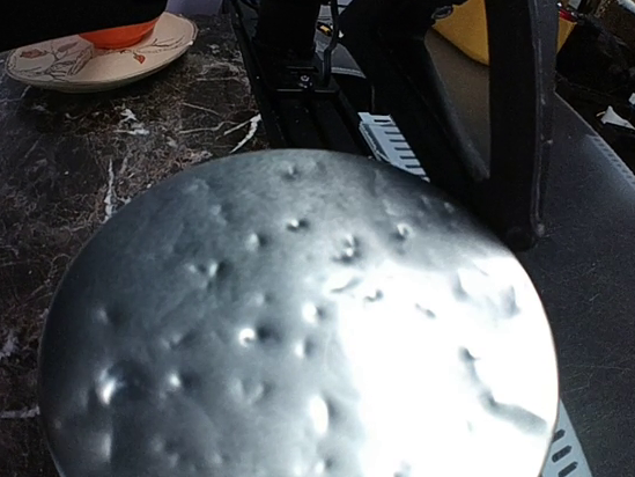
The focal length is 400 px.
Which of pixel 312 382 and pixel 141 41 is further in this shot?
pixel 141 41

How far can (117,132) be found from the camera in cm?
27.0

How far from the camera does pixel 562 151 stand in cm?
39.9

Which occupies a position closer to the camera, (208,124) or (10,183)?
(10,183)

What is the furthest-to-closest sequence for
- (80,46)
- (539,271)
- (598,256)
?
(80,46) → (598,256) → (539,271)

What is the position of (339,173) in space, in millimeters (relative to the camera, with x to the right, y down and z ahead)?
(4, -13, 77)

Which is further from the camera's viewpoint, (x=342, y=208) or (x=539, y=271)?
(x=539, y=271)

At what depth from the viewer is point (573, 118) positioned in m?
0.483

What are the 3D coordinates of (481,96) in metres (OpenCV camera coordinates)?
(0.202, -0.171, 0.436)

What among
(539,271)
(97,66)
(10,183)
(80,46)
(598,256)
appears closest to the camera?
(10,183)

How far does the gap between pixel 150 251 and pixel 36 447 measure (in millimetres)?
148

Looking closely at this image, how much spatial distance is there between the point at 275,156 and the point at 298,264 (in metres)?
0.027

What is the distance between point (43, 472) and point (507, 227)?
0.632ft

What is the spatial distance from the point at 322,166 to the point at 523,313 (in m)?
0.047

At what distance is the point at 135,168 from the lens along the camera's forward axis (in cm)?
24.9

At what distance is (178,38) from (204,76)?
0.219ft

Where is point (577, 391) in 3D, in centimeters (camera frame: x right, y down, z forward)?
(16.5, 9.5, 20.0)

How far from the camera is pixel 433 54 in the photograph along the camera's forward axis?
1.619 feet

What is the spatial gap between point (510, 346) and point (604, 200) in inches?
16.36

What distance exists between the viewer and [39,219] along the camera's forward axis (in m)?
0.205

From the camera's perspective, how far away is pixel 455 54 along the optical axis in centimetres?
51.7

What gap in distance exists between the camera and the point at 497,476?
0.140ft

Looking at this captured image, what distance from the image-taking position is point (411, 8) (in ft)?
0.274
